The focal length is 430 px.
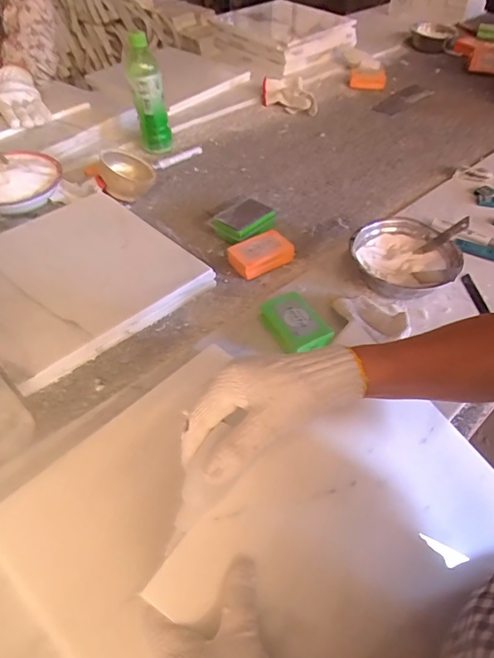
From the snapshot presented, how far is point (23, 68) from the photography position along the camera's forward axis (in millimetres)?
999

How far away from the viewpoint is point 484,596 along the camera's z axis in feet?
0.864

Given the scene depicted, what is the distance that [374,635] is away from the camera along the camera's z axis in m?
0.348

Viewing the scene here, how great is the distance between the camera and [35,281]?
651 millimetres

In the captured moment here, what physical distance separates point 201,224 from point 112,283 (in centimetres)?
21.7

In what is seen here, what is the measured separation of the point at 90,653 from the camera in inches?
13.34

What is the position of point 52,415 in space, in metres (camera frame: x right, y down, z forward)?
(-0.226, 0.104, 0.519)

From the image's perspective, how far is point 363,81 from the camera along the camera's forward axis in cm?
119.3

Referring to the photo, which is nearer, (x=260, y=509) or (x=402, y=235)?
(x=260, y=509)

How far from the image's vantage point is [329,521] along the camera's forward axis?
0.366 metres

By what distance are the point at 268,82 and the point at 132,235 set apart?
0.693 m

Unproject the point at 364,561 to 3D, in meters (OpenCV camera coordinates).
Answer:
(0.106, 0.209, 0.365)

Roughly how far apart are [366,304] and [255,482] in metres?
0.333

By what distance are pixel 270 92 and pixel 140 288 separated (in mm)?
747

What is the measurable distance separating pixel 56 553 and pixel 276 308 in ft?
1.203

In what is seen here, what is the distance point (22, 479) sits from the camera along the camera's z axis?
0.452 m

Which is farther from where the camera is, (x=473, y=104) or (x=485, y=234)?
(x=473, y=104)

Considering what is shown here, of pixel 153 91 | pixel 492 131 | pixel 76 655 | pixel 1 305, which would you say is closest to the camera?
pixel 76 655

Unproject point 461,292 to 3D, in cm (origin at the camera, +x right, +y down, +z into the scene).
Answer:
(33.1, -5.4, 64.6)

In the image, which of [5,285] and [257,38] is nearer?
[5,285]

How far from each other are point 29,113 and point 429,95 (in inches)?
38.09

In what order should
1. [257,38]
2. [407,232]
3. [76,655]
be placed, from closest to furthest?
[76,655] → [407,232] → [257,38]

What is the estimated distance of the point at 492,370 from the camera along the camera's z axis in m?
0.332
